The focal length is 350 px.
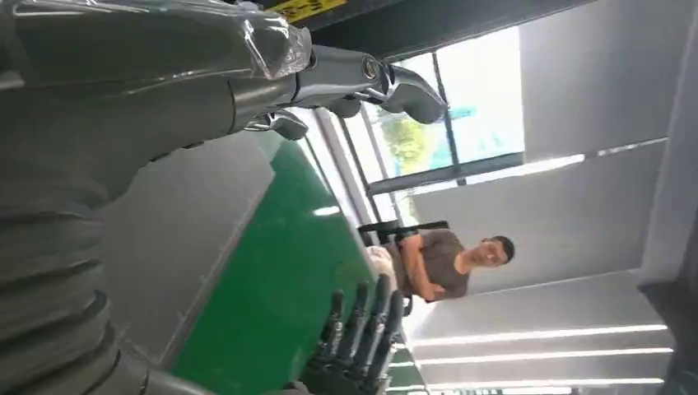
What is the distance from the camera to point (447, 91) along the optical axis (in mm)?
2709

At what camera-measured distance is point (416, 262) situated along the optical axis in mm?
1824

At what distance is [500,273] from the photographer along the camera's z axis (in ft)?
10.133
